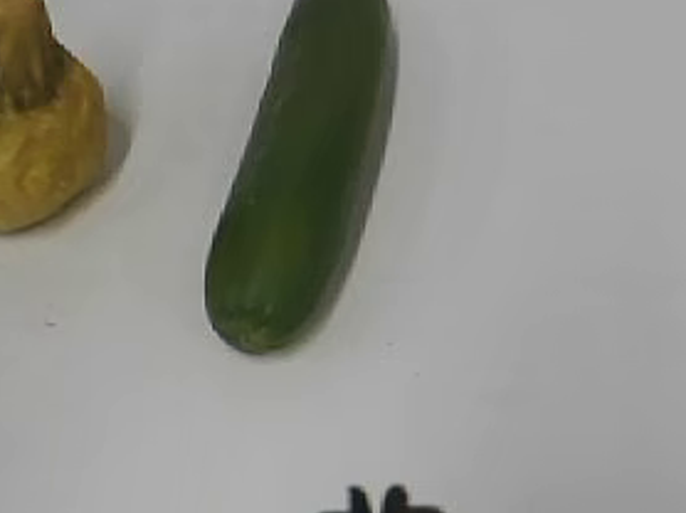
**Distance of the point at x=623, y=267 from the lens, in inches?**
Looks like 16.3 in.

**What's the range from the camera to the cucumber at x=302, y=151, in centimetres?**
Approximately 40.2 cm.

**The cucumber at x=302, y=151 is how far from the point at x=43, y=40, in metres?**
About 0.090 m.

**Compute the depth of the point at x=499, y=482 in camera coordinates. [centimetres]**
Estimated at 36.4 cm.

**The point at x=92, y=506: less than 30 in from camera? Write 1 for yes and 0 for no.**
1

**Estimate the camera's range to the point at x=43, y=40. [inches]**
That's 15.7 in.

